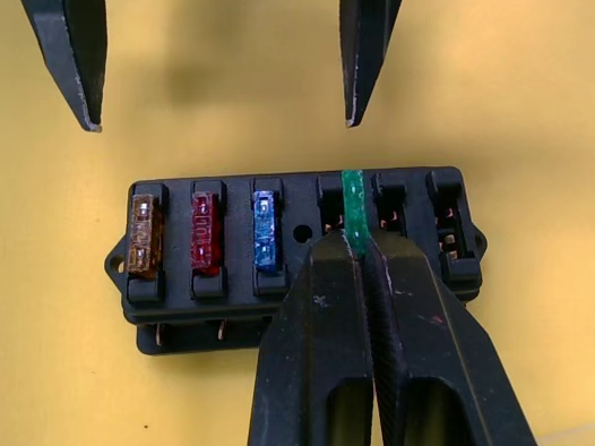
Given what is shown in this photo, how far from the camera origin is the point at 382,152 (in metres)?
0.15

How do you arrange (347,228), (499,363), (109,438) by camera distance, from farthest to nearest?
(109,438)
(347,228)
(499,363)

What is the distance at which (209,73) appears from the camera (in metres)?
0.15

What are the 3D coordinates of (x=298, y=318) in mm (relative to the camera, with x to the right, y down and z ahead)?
(0, 14, 68)

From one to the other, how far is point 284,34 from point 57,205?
3.80 inches

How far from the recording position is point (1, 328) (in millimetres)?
130

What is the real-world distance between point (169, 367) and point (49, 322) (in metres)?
0.04

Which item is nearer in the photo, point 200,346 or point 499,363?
point 499,363

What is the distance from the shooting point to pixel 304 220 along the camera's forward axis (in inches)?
4.37

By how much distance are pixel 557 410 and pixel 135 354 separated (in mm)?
118

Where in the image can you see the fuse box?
[295,257]

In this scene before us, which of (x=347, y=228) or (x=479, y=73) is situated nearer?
(x=347, y=228)

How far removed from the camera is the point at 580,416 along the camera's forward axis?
121mm

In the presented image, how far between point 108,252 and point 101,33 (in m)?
0.06

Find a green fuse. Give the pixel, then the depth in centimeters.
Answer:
(351, 205), 10.2 centimeters

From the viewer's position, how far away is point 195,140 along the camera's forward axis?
14.8 cm

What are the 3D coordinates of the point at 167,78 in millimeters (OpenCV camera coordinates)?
(-45, -50, 154)

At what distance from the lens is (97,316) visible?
0.428 feet

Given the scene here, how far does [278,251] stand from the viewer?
10.7 centimetres
